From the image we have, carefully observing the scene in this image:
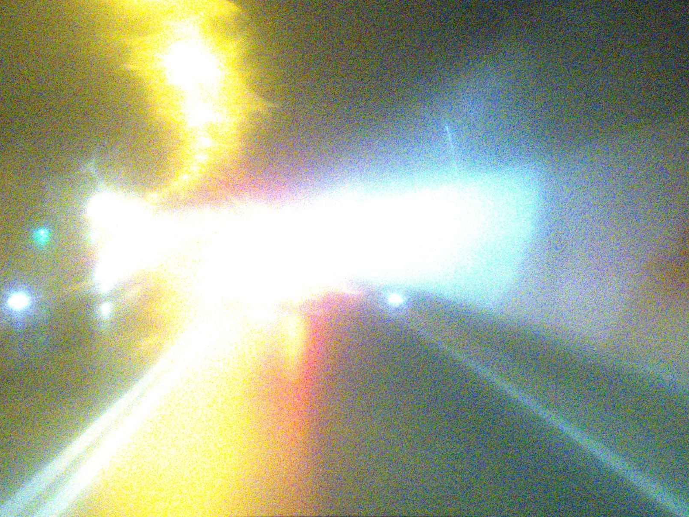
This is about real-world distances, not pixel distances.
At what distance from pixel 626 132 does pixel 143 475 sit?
376 inches

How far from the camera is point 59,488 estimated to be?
8.88 metres

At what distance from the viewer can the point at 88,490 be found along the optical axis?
8.84 metres

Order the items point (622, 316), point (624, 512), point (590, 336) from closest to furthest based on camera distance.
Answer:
point (624, 512) < point (622, 316) < point (590, 336)

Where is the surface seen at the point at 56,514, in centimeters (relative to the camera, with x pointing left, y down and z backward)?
(159, 141, -818)

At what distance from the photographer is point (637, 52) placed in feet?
50.4

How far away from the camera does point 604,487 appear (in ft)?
31.1

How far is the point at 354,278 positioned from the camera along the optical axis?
31302 millimetres

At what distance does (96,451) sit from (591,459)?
3543 mm

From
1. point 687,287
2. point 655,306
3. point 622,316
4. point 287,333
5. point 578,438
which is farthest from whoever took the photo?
point 287,333

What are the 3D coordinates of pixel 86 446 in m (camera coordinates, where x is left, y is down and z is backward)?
(1.86, 1.35, -10.68)

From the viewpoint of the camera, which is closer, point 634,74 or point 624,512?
point 624,512

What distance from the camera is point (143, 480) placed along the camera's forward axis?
30.9 feet

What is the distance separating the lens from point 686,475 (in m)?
8.93

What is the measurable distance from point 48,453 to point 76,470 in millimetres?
419

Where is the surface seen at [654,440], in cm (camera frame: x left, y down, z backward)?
(-212, 123, -1007)

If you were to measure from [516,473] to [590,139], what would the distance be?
10.2 meters

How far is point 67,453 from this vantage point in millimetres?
9944

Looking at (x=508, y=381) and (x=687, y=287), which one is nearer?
(x=687, y=287)

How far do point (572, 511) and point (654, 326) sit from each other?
7.31 meters

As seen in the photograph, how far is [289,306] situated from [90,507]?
73.2ft

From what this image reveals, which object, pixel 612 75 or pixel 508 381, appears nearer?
pixel 508 381

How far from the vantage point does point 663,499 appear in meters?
8.60
